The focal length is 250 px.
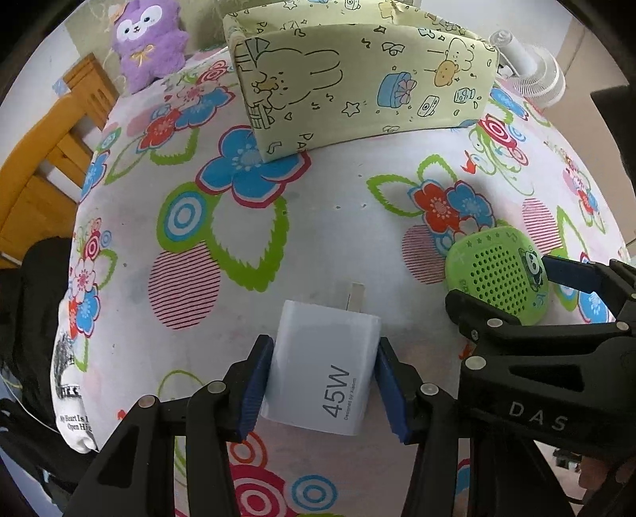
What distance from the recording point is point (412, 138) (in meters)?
0.168

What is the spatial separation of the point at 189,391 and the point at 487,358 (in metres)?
0.150

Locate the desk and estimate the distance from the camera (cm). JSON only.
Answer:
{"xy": [338, 223], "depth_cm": 14.6}

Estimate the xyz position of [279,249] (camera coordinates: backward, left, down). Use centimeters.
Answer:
(-14.2, 2.4, -1.7)

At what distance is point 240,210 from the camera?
0.495ft

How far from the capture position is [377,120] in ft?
0.480

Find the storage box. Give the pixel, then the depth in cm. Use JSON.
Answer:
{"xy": [358, 76], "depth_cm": 10.6}

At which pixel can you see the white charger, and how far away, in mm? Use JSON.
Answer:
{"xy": [324, 372], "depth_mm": 94}

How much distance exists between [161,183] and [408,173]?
0.646 ft

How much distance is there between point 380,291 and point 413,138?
135mm

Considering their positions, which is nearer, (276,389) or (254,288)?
(276,389)

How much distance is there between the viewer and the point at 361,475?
10.3 cm

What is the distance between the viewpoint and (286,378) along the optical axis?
9.4 cm

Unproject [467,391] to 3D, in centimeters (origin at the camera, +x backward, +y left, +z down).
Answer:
(-6.2, -4.7, 3.6)

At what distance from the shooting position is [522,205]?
15.0 centimetres

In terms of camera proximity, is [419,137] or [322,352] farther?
[419,137]

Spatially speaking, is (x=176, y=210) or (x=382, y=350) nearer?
(x=382, y=350)

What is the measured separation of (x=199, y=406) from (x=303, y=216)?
119mm

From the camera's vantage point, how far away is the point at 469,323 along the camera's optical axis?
0.095 m

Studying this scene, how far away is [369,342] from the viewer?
97 millimetres
